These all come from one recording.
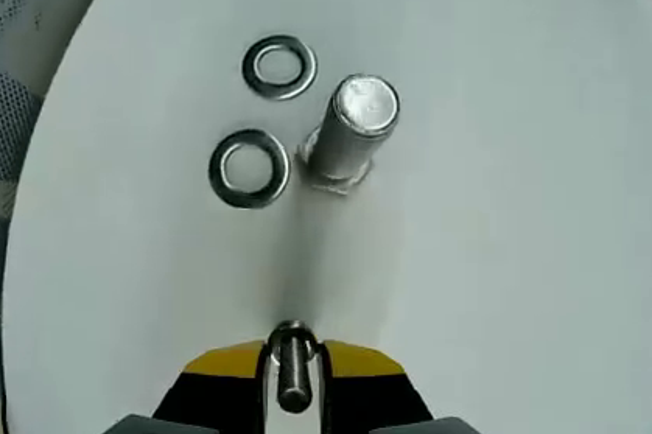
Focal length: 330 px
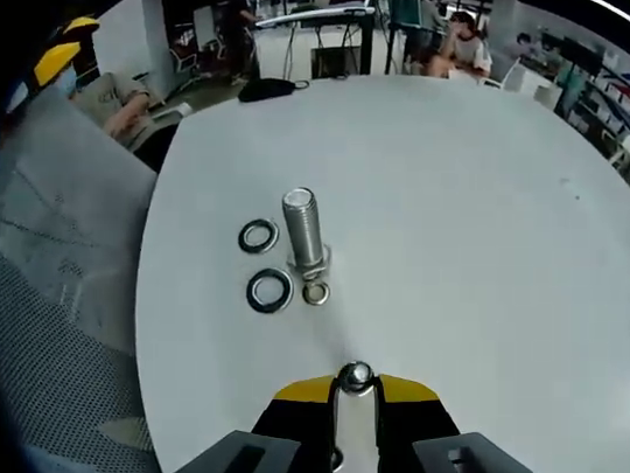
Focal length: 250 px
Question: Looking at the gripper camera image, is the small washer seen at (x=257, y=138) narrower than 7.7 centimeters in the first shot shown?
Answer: Yes.

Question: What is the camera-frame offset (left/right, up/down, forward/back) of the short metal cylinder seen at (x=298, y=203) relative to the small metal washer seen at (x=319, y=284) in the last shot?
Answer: 0.6 centimeters left, then 4.6 centimeters up, then 5.1 centimeters back.

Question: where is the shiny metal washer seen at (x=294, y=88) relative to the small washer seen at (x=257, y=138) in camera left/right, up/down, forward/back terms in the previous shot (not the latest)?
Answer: 1.7 centimeters right, then 2.6 centimeters up, then 0.3 centimeters forward.

